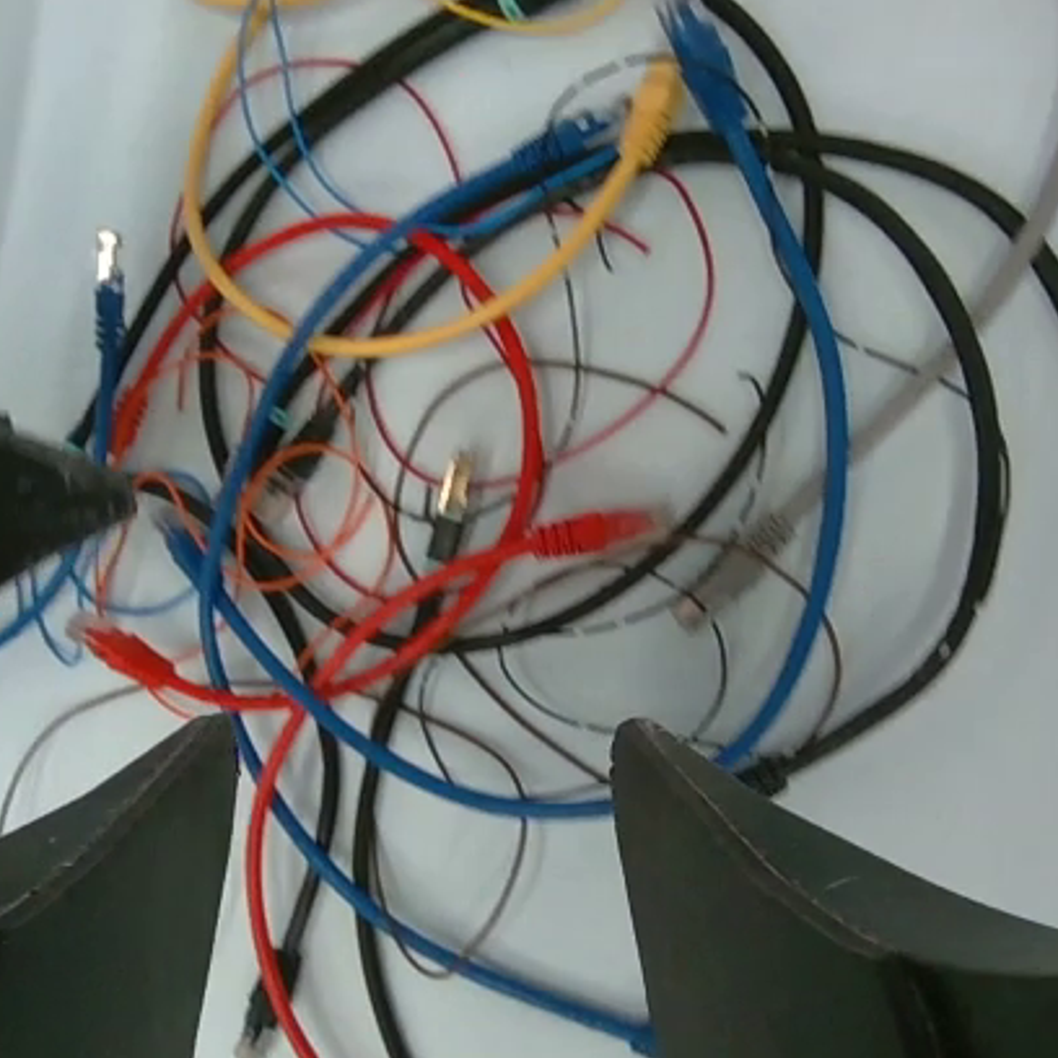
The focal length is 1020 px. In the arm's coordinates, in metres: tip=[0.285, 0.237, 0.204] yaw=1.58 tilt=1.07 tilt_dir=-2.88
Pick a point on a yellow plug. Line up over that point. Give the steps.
Yellow plug: at (662, 92)
Spot straight below the gripper: (681, 742)
Offset right in the picture ≈ 0.009 m
Offset up in the picture ≈ 0.198 m
Picture right, in the arm's axes = (cos(yaw), sin(yaw)) = (cos(1.58), sin(1.58)) = (-0.009, 1.000)
Picture up, in the arm's axes = (-sin(yaw), cos(yaw)) = (-1.000, -0.009)
Move = offset right × picture right + offset up × picture up = 0.009 × (-0.009, 1.000) + 0.198 × (-1.000, -0.009) = (-0.198, 0.007) m
Goal = tip + move = (0.285, 0.237) + (-0.198, 0.007) = (0.087, 0.244) m
Distance to move = √((-0.198)² + 0.007²) = 0.198 m
Already lined up (within 0.02 m)? 0.198 ≥ 0.02, so no
